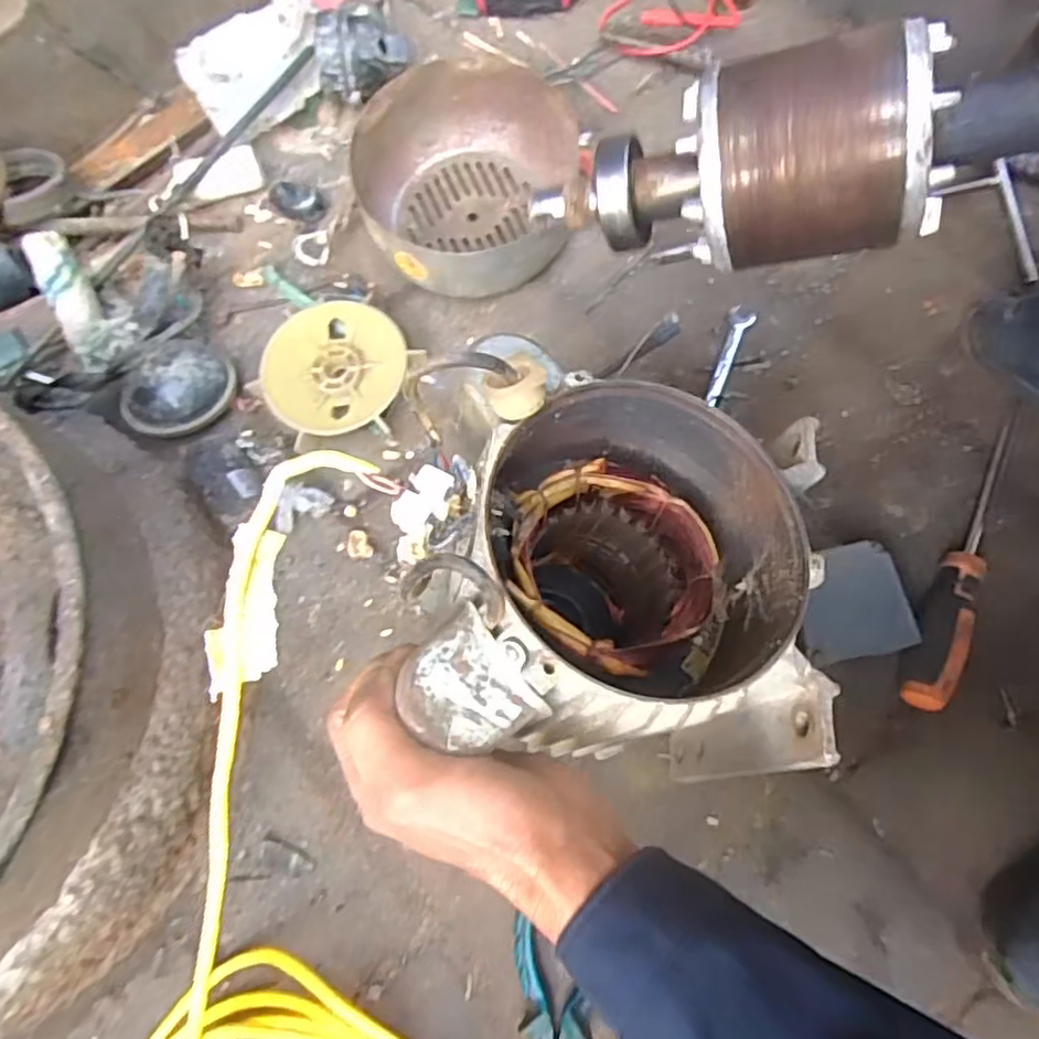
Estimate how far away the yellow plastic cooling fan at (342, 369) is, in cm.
55.2
